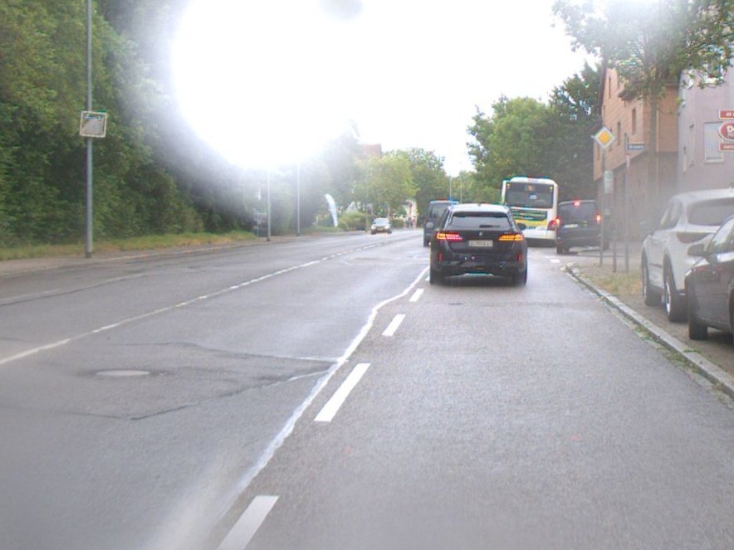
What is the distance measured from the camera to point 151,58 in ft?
180

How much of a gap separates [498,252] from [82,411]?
16.0m

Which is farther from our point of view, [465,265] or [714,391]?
[465,265]

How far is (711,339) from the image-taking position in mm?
14354

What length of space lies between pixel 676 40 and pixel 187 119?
1545 inches

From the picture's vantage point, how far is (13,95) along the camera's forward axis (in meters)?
37.3

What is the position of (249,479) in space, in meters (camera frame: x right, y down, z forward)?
(-0.61, 1.03, 7.29)

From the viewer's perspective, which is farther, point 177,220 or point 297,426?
point 177,220

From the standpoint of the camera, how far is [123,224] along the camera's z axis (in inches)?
2278

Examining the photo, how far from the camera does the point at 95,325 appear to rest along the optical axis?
51.6 ft

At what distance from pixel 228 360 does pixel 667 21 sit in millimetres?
13584

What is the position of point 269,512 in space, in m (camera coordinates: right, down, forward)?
(-0.47, 1.12, 6.79)

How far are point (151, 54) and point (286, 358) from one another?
44017mm

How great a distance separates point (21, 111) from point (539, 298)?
67.0 ft

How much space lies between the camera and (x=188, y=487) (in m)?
7.14

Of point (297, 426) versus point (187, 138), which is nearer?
point (297, 426)

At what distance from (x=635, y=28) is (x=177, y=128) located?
3624 cm

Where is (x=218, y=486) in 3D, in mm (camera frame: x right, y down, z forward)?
(-760, 1045, 7164)

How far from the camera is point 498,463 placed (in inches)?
307

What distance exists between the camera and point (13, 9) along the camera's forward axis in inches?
1424

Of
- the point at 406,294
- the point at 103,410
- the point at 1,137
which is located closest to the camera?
the point at 103,410

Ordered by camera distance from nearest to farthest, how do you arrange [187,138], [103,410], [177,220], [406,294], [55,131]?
[103,410] → [406,294] → [55,131] → [187,138] → [177,220]

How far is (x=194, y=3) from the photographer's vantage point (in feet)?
216
